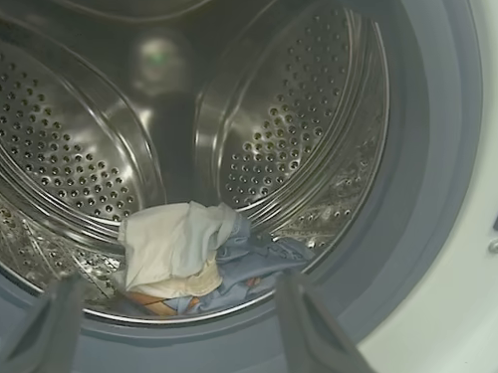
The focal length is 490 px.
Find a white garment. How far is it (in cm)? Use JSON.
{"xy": [172, 235], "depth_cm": 42.0}
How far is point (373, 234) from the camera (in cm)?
29.5
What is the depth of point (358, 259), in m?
0.302
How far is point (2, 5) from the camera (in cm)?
50.2
